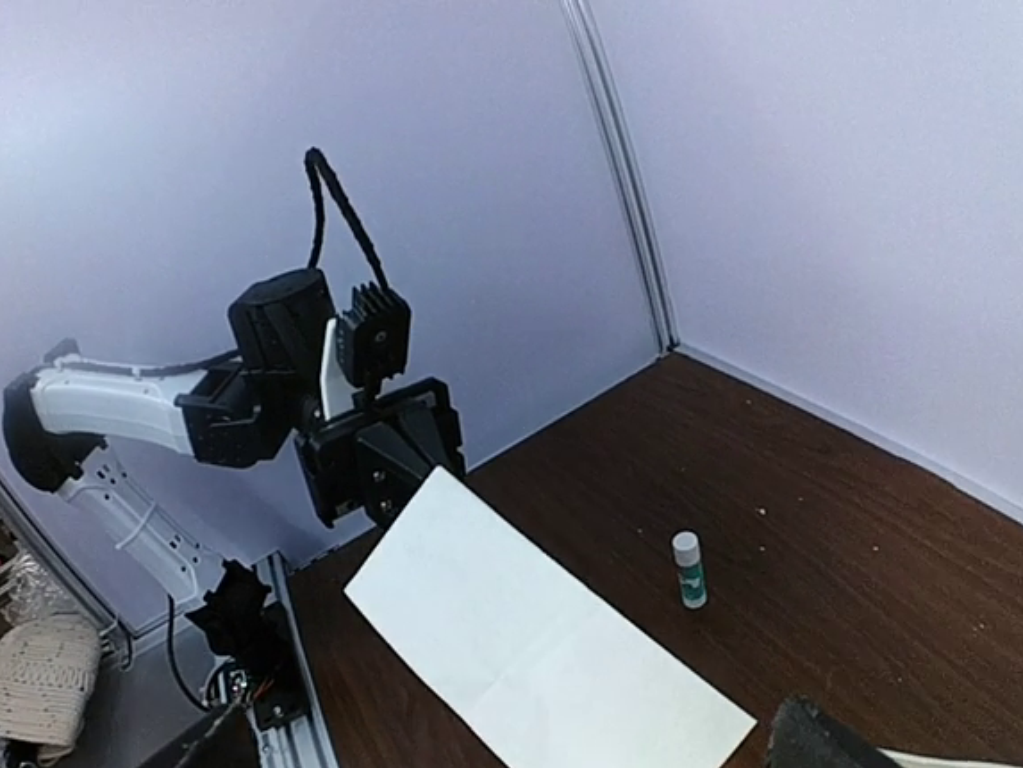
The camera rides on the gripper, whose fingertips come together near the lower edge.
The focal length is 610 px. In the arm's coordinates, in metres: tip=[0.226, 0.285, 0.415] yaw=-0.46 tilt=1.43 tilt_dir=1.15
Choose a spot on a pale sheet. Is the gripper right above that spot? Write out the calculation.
Pale sheet: at (597, 718)
Spot straight below the gripper: below the image
Error right in the image ≈ -0.003 m
Error up in the image ≈ 0.074 m
Image right, in the arm's axes = (cos(yaw), sin(yaw)) = (cos(-0.46), sin(-0.46)) = (0.896, -0.444)
Image up, in the arm's axes = (-sin(yaw), cos(yaw)) = (0.444, 0.896)
Move = error right × image right + error up × image up = -0.003 × (0.896, -0.444) + 0.074 × (0.444, 0.896) = (0.030, 0.068) m
New position = tip + move = (0.226, 0.285) + (0.030, 0.068) = (0.256, 0.353) m
Length of the move = √(0.030² + 0.068²) = 0.074 m
Lined up (within 0.02 m)? 0.074 ≥ 0.02, so no
